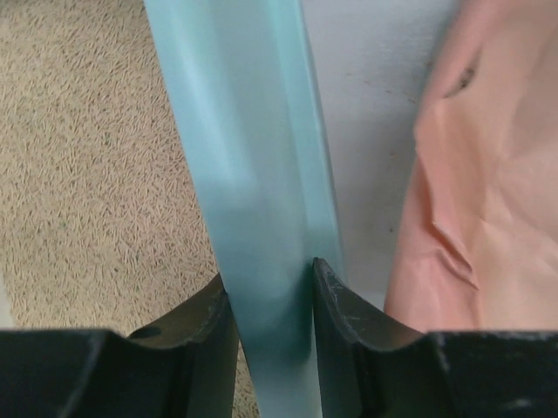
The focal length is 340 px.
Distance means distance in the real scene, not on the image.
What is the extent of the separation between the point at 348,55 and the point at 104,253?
0.25 metres

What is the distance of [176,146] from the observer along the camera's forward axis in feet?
0.84

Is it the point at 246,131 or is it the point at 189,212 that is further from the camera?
the point at 189,212

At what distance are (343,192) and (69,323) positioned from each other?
27.2cm

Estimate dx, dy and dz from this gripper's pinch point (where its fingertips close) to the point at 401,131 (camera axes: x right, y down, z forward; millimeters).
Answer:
(80, -71, 73)

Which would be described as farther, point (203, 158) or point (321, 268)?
point (321, 268)

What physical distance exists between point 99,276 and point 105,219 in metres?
0.05

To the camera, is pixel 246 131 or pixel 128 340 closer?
pixel 128 340

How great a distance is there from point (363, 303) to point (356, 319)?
0.01 meters

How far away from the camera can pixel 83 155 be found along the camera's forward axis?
0.28 m

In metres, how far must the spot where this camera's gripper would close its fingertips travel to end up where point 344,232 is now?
0.10

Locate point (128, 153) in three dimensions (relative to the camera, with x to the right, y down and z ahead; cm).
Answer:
(-12.2, -4.6, 27.0)

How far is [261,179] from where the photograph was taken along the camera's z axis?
4.45 inches

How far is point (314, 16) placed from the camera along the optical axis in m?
0.22

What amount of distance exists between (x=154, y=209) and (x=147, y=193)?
0.54 inches

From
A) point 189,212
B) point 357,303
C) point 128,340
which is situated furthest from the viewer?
point 189,212

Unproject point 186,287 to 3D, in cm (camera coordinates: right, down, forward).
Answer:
(-7.7, 6.1, 27.2)

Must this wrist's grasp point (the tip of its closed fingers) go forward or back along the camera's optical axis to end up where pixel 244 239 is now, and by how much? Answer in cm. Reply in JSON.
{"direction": "back", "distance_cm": 3.7}

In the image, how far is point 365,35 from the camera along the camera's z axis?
219 mm

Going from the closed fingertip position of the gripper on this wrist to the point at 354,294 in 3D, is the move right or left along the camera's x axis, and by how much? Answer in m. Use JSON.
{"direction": "right", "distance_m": 0.022}

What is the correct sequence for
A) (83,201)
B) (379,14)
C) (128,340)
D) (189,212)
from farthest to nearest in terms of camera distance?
(83,201) → (189,212) → (379,14) → (128,340)

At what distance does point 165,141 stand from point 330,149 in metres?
0.12

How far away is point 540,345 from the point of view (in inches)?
1.31

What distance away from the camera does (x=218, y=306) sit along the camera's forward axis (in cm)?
9.0

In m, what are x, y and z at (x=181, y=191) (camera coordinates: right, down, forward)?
(-0.077, -0.016, 0.261)

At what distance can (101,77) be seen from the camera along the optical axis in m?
0.27

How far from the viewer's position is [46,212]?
29.9 centimetres
